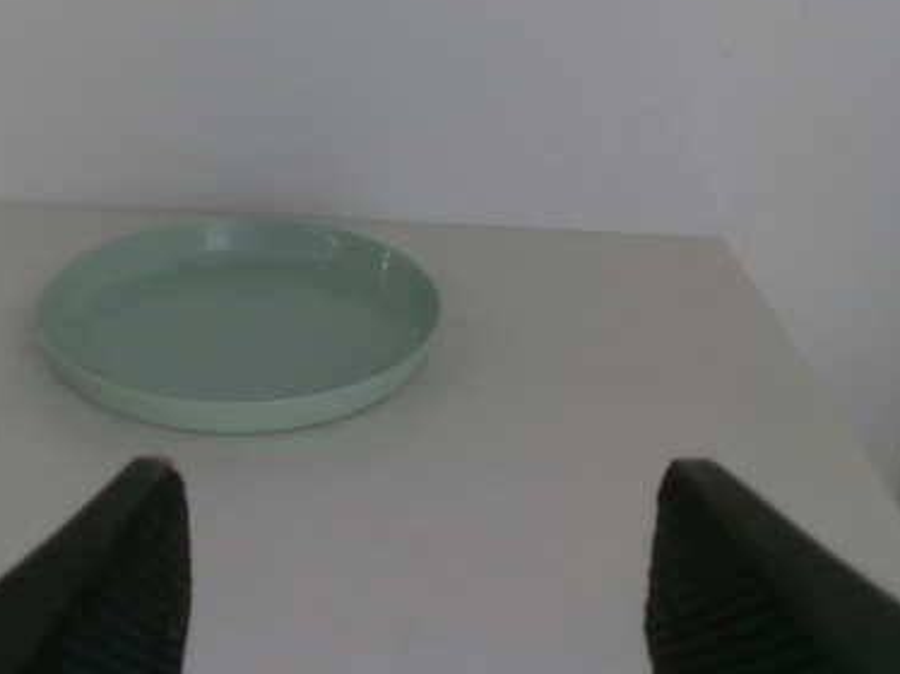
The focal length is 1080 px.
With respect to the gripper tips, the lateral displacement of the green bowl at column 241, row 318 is 7.0 cm to the left.
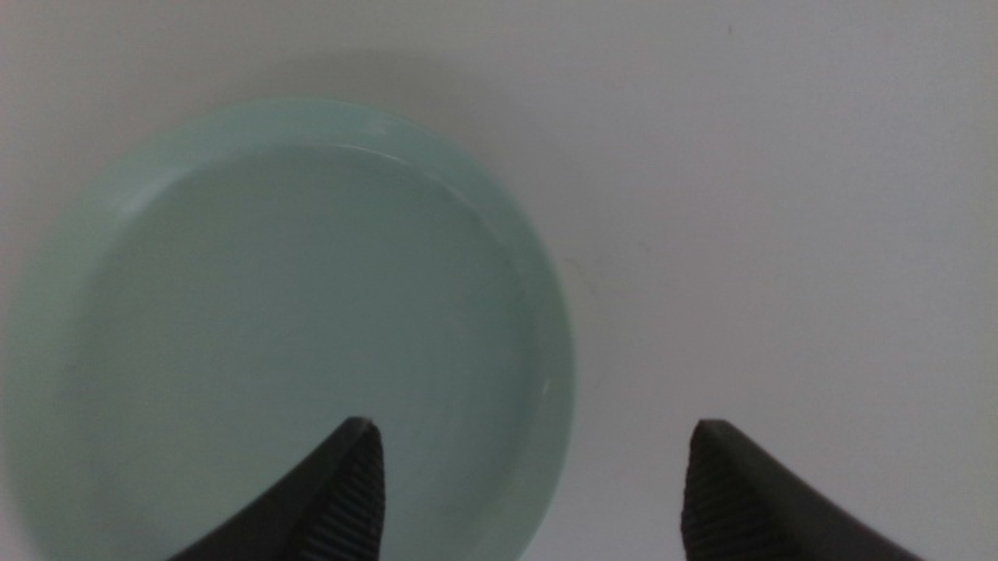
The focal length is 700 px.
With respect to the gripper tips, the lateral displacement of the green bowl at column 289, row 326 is 8.0 cm to the left.
